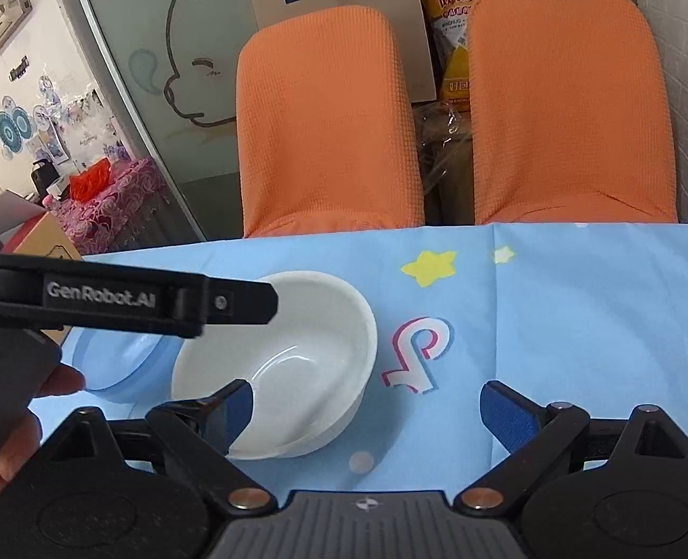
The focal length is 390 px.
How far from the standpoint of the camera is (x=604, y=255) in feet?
0.74

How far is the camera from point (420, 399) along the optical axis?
19.8cm

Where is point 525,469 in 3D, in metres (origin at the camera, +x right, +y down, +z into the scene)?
(0.033, 0.035, 0.061)

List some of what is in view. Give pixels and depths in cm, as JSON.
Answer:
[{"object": "white bowl", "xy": [285, 355], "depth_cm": 24.4}, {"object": "blue bowl", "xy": [120, 365], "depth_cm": 27.6}]

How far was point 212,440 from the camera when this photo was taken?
3.63 inches

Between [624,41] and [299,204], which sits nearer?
[624,41]

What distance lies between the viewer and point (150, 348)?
0.942 feet

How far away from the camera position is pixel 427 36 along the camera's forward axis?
2.493 feet

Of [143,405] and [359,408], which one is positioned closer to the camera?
[359,408]

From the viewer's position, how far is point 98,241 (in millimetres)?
1220

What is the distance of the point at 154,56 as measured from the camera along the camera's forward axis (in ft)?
3.85

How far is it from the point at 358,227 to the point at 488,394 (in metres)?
0.60

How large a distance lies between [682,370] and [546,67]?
1.833ft

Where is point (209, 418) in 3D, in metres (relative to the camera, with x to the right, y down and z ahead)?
(-0.034, 0.035, 0.093)

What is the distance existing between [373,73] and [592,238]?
0.48 m

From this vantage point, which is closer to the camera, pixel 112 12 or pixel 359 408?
pixel 359 408

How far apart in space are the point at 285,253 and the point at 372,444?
0.585ft

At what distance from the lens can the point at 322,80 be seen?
63.2 cm
